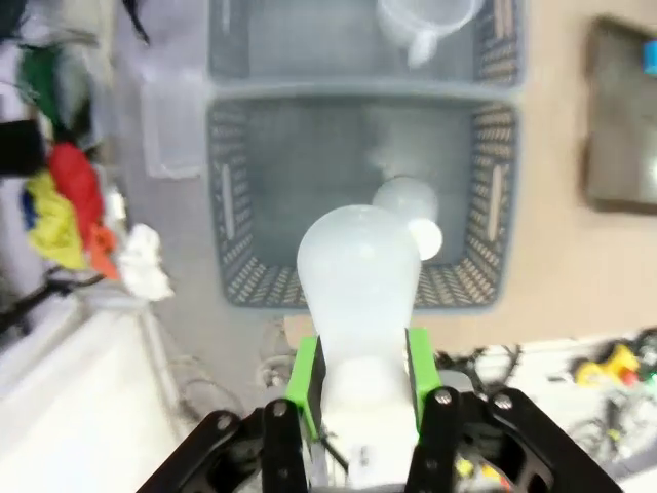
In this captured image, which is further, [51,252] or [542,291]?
[51,252]

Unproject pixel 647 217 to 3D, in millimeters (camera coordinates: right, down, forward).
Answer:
(511, -57, 446)

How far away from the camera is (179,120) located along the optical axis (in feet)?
4.291

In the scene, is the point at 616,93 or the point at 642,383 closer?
the point at 616,93

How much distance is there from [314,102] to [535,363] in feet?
2.220

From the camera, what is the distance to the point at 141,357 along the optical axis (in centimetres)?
152.4

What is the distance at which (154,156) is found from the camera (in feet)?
4.452

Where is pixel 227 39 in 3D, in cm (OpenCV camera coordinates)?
(-11.1, -22.8, 34.4)

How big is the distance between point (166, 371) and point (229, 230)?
159.5cm

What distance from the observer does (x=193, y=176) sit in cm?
138.1

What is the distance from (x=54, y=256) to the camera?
1.217 m

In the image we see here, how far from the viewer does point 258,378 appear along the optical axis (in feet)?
5.460

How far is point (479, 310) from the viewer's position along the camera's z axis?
1.211ft

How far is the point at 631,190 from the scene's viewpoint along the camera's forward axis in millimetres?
432

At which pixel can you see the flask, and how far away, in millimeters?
(359, 271), 191 millimeters

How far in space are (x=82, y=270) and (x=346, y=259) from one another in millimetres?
1558

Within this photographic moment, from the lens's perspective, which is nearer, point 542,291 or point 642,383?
point 542,291

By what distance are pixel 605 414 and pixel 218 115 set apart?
1.082 meters
